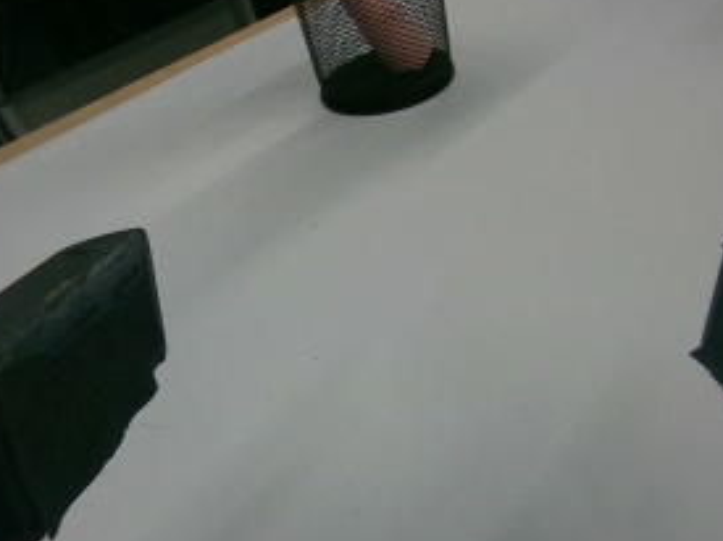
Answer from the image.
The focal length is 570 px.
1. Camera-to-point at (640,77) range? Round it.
Approximately 29 cm.
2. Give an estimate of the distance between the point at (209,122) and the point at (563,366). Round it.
Approximately 28 cm.
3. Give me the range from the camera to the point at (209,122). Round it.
Approximately 36 cm.
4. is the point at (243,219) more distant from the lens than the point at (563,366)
Yes.
